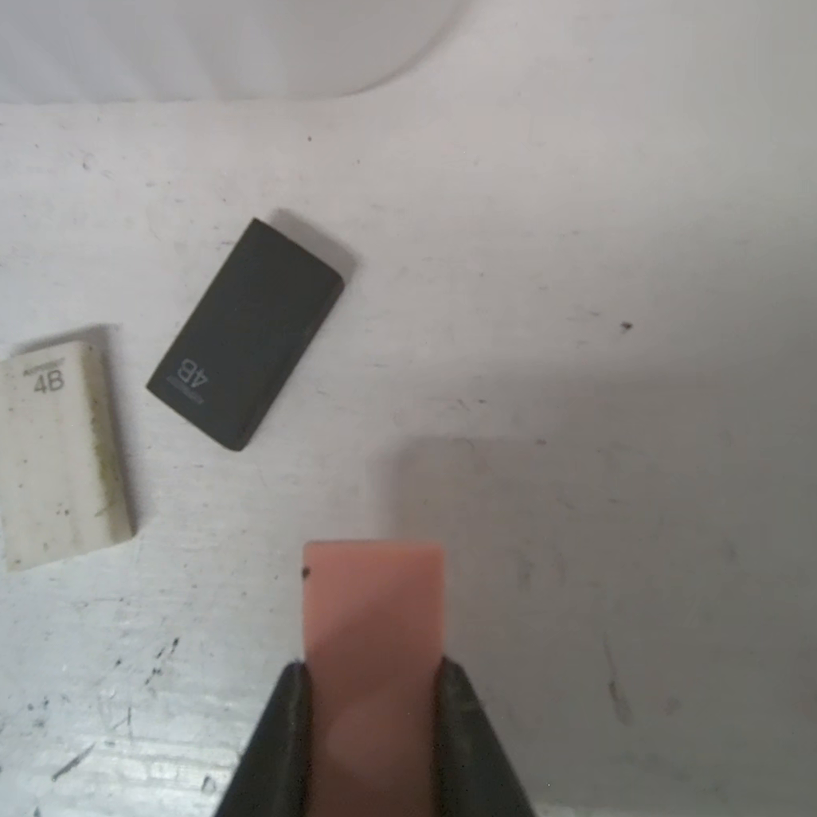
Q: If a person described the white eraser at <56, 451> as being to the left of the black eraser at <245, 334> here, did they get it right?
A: yes
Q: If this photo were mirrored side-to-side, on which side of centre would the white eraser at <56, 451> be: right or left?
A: right
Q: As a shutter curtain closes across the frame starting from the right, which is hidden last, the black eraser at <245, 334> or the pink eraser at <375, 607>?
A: the black eraser
